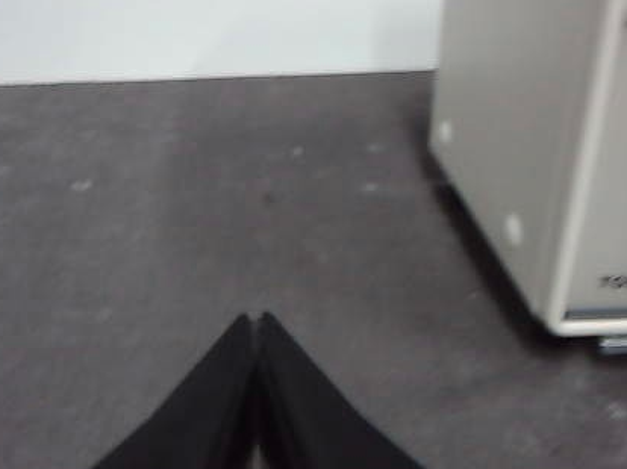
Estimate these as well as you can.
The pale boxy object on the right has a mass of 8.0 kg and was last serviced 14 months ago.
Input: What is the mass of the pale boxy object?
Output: Its mass is 8.0 kg.
Input: Are my finger tips less than 6 in off from the point at x=564, y=93? True or false?
Output: False.
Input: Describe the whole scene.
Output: A dark, worn-looking grey surface fills most of the view, with a plain white area behind it. On the right is part of a pale, boxy object with a dark shadow along its base. The dark tips of a gripper poke up from the bottom edge.
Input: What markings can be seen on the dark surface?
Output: It has scattered pale specks and scuffs.
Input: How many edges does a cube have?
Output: A cube has 12 edges.
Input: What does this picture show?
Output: It shows a blurry view past a dark gripper of a grey surface with part of a cream-coloured box-like object at the right.
